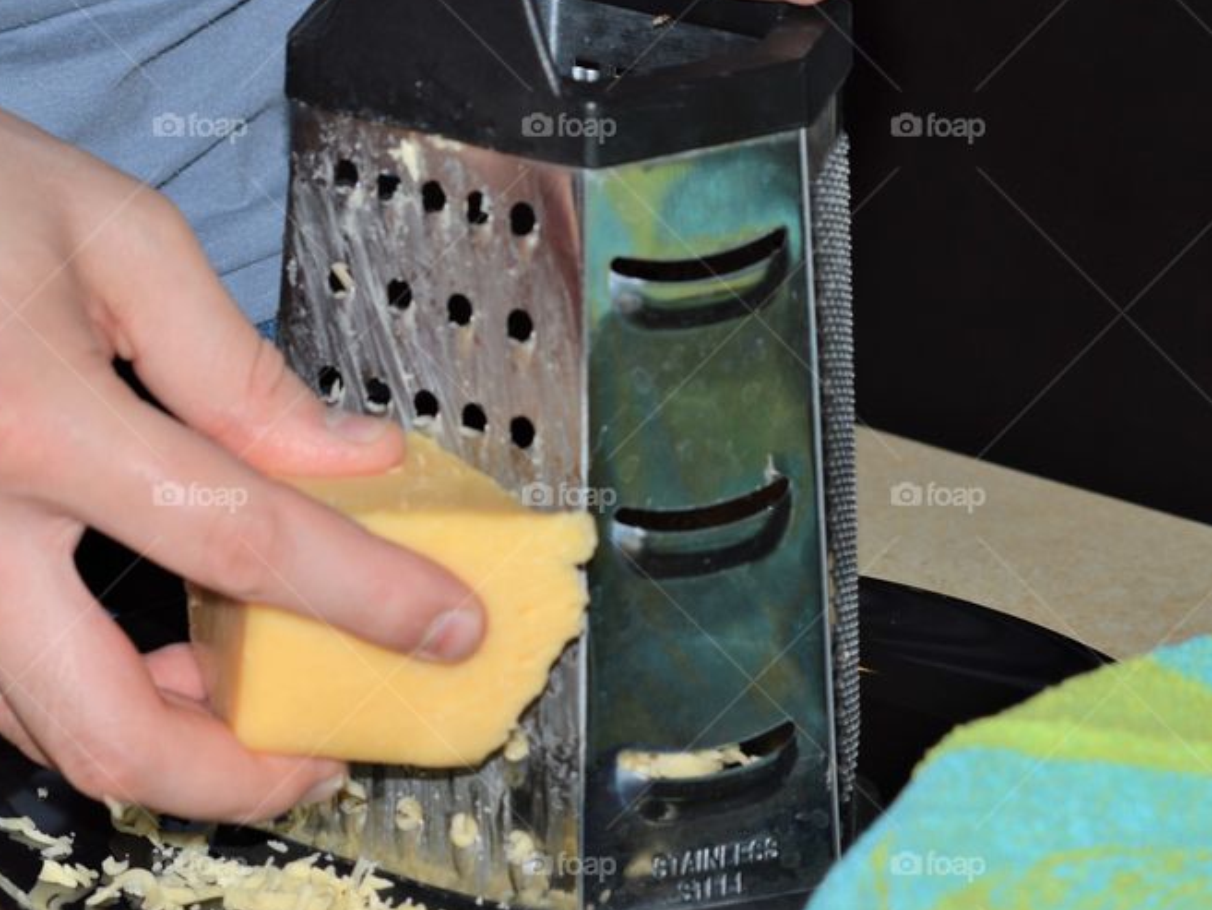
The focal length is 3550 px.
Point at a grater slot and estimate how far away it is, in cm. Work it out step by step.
Position in the image: (700, 285)
Endpoints: (613, 301), (788, 264)
Size in pixels = √((788 − 613)² + (301 − 264)²) = 179 px
Real size ≈ 3.9 cm
Depth = focal length × real size ÷ size in pixels = 3550 × 3.9 ÷ 179 = 77.3 cm
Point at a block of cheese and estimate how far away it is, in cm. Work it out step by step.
Position in the image: (386, 685)
Endpoints: (227, 722), (593, 526)
Size in pixels = √((593 − 227)² + (722 − 526)²) = 415 px
Real size ≈ 8.8 cm
Depth = focal length × real size ÷ size in pixels = 3550 × 8.8 ÷ 415 = 75.3 cm
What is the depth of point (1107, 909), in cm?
66.1
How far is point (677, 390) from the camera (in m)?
0.765
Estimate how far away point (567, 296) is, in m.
0.753
